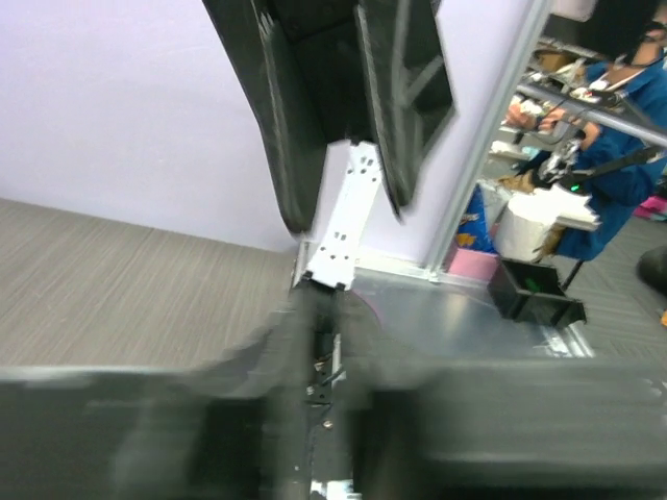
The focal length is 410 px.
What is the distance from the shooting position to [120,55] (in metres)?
0.687

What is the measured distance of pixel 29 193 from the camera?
2.723 feet

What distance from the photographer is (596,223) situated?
1290mm

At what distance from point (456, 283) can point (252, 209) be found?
0.465m

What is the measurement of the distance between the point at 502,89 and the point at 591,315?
2.177 meters

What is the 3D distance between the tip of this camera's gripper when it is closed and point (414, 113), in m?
0.080

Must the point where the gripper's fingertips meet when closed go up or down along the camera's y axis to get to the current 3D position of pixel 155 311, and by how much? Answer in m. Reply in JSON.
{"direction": "down", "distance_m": 0.077}

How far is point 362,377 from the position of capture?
0.071 m

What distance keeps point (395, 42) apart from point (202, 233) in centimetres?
79.9

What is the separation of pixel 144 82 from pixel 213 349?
0.478 metres

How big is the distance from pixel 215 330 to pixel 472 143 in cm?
56.5

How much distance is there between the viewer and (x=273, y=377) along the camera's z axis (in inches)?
2.75

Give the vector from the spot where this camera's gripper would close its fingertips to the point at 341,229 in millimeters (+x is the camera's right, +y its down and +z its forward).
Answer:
(12, -47, 370)

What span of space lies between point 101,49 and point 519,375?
2.765 ft

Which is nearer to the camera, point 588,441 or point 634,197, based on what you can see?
point 588,441

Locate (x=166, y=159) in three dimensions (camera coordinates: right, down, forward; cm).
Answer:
(-32.5, -17.8, 78.6)

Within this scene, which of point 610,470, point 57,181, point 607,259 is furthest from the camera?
point 607,259

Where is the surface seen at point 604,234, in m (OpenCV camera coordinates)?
(0.888, -0.057, 1.330)

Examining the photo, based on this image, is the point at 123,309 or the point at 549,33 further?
the point at 549,33

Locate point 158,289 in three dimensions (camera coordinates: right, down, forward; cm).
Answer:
(-29.8, 6.3, 69.2)

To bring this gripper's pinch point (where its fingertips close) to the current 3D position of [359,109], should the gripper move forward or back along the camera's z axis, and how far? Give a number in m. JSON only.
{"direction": "forward", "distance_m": 0.043}

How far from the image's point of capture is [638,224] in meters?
3.881

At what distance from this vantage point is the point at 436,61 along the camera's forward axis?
6.59 inches

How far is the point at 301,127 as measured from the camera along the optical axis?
6.38 inches

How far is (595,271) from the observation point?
2874 mm

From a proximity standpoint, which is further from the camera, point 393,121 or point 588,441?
point 393,121

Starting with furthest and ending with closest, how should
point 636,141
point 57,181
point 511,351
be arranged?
point 636,141 > point 57,181 > point 511,351
